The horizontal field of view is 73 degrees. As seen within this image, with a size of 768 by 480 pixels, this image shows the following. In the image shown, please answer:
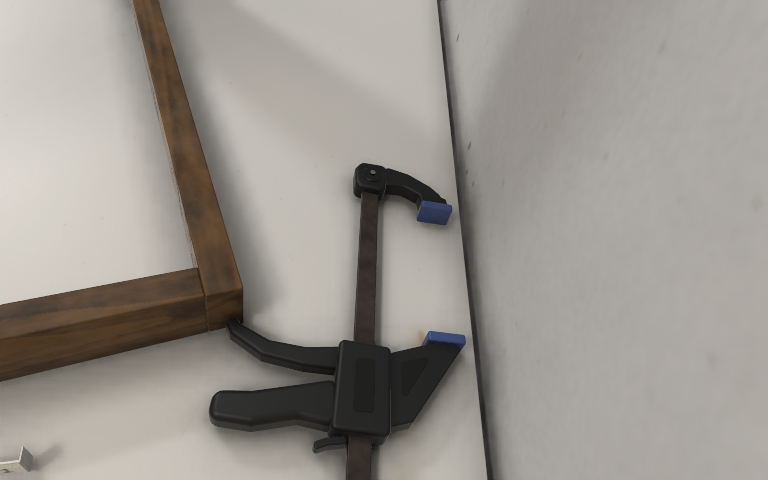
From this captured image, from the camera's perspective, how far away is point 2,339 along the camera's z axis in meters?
0.34

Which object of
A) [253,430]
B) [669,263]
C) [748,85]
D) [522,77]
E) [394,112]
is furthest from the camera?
[394,112]

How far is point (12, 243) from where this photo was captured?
44.4 centimetres

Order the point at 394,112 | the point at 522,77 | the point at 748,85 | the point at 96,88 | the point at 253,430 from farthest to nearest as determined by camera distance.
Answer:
the point at 394,112, the point at 96,88, the point at 522,77, the point at 253,430, the point at 748,85

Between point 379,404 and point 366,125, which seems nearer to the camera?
point 379,404

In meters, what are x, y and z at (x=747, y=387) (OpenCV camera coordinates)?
(0.140, 0.057, 0.199)

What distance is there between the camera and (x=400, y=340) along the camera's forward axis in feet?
1.52

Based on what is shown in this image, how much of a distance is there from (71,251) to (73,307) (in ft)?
0.37

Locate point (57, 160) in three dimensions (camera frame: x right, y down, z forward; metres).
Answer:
(-0.324, -0.079, 0.512)

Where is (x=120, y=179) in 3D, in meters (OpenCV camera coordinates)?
(-0.262, -0.060, 0.513)

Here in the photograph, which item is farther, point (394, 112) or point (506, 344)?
point (394, 112)

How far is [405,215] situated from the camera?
0.56 meters

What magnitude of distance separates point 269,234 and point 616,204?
32.3 centimetres

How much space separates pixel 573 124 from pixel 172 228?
0.36m

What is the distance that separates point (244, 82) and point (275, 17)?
176 mm

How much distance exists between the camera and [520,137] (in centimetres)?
46.4

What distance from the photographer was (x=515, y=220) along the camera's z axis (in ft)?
1.47

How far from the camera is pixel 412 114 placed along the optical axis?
2.248 feet

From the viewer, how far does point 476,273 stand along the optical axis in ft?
1.73

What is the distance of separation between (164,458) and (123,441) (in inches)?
1.25

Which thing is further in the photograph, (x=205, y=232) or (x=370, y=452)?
(x=205, y=232)

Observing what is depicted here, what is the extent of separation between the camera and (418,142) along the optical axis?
650 mm

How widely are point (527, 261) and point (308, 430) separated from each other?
0.709 feet
